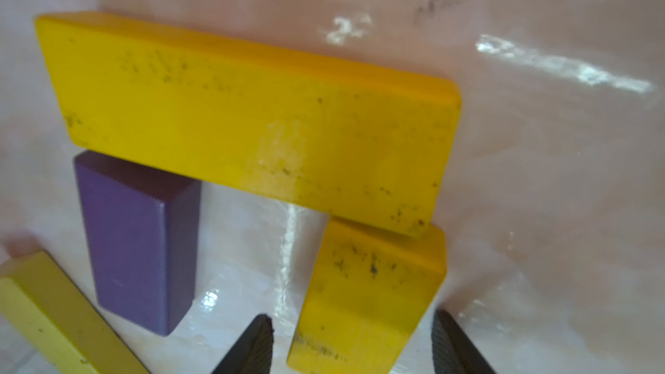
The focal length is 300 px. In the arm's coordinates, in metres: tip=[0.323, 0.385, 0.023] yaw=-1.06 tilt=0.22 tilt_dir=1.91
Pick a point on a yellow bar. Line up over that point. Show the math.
Yellow bar: pixel (250, 118)
Where the gripper would land: (348, 335)
Error right in the image ≈ -0.020 m
Error up in the image ≈ 0.066 m
Image right, in the arm's axes = (cos(yaw), sin(yaw)) = (cos(-1.06), sin(-1.06)) = (0.489, -0.872)
Image up, in the arm's axes = (-sin(yaw), cos(yaw)) = (0.872, 0.489)
Move = error right * image right + error up * image up = -0.020 * (0.489, -0.872) + 0.066 * (0.872, 0.489) = (0.048, 0.050) m
New position = tip + move = (0.323, 0.385) + (0.048, 0.050) = (0.371, 0.435) m
Distance to move = sqrt(0.048^2 + 0.050^2) = 0.069 m
Lined up already (within 0.02 m)? 0.069 >= 0.02, so no
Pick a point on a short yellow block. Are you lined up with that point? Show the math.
Short yellow block: pixel (368, 301)
Where the gripper would land: (348, 335)
Error right in the image ≈ 0.006 m
Error up in the image ≈ 0.022 m
Image right, in the arm's axes = (cos(yaw), sin(yaw)) = (cos(-1.06), sin(-1.06)) = (0.489, -0.872)
Image up, in the arm's axes = (-sin(yaw), cos(yaw)) = (0.872, 0.489)
Move = error right * image right + error up * image up = 0.006 * (0.489, -0.872) + 0.022 * (0.872, 0.489) = (0.022, 0.006) m
New position = tip + move = (0.323, 0.385) + (0.022, 0.006) = (0.345, 0.391) m
Distance to move = sqrt(0.022^2 + 0.006^2) = 0.023 m
Lined up (within 0.02 m)? 0.023 >= 0.02, so no
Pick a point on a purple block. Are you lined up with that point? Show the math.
Purple block: pixel (133, 240)
Where the gripper would land: (348, 335)
Error right in the image ≈ -0.064 m
Error up in the image ≈ 0.029 m
Image right, in the arm's axes = (cos(yaw), sin(yaw)) = (cos(-1.06), sin(-1.06)) = (0.489, -0.872)
Image up, in the arm's axes = (-sin(yaw), cos(yaw)) = (0.872, 0.489)
Move = error right * image right + error up * image up = -0.064 * (0.489, -0.872) + 0.029 * (0.872, 0.489) = (-0.006, 0.070) m
New position = tip + move = (0.323, 0.385) + (-0.006, 0.070) = (0.317, 0.455) m
Distance to move = sqrt((-0.006)^2 + 0.070^2) = 0.070 m
Lined up (within 0.02 m)? 0.070 >= 0.02, so no
